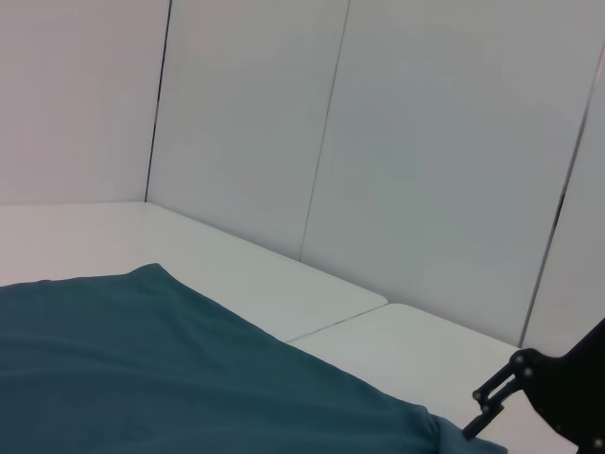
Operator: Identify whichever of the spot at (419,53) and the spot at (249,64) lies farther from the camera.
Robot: Looks like the spot at (249,64).
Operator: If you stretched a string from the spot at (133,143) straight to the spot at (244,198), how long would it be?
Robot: Looks like 26.3 cm.
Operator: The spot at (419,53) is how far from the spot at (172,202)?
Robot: It comes to 57.2 cm.
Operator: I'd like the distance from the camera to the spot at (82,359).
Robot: The depth is 52.7 cm.
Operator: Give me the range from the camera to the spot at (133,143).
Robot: 115.1 cm.
